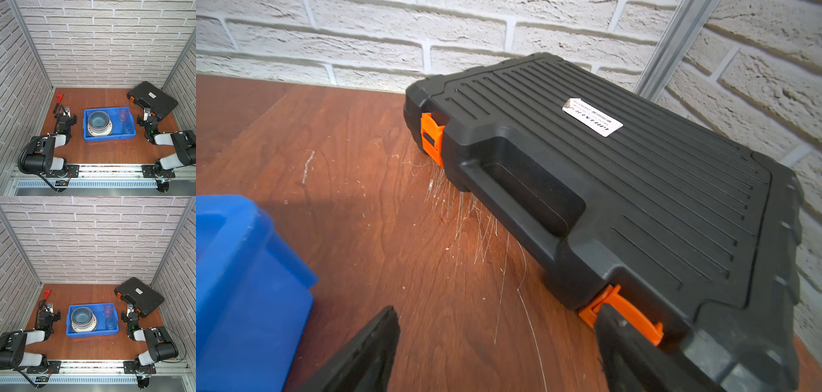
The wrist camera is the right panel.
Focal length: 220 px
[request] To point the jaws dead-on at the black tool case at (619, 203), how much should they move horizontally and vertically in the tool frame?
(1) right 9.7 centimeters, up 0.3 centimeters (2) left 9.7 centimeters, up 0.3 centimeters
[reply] (1)
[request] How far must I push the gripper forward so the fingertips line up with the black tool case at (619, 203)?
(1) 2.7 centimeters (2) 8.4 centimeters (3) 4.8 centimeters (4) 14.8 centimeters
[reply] (2)
